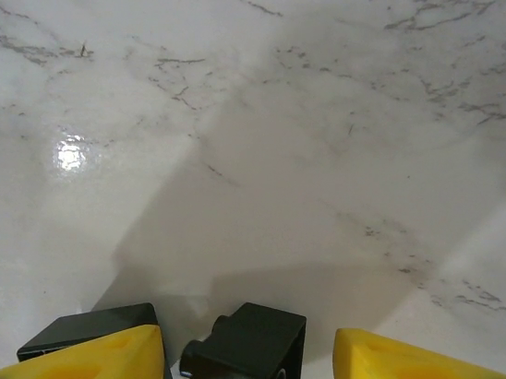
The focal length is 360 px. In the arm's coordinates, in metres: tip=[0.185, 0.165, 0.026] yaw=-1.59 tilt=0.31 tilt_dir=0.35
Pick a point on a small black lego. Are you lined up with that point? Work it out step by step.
Small black lego: at (248, 360)
Going straight down, the gripper lands at: (248, 345)
Offset right in the picture ~ 0.002 m
Offset up in the picture ~ 0.005 m, after correcting for the viewing angle (in raw pixels, the point is below the landing spot)
Picture right, in the arm's axes = (cos(yaw), sin(yaw)) = (cos(-1.59), sin(-1.59)) = (-0.019, -1.000)
Picture up, in the arm's axes = (-sin(yaw), cos(yaw)) = (1.000, -0.019)
Move = offset right * picture right + offset up * picture up = 0.002 * (-0.019, -1.000) + 0.005 * (1.000, -0.019) = (0.005, -0.002) m
Goal = tip + move = (0.185, 0.165) + (0.005, -0.002) = (0.190, 0.163) m
Distance to move = sqrt(0.005**2 + (-0.002)**2) = 0.005 m
Lined up (within 0.02 m)? 0.005 < 0.02, so yes
